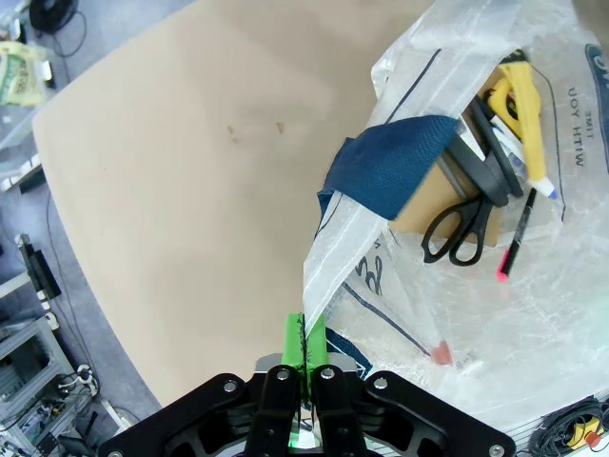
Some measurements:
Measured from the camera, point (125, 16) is 1.130 meters away.
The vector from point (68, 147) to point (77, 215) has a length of 0.103 meters.
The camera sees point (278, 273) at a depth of 0.423 meters.
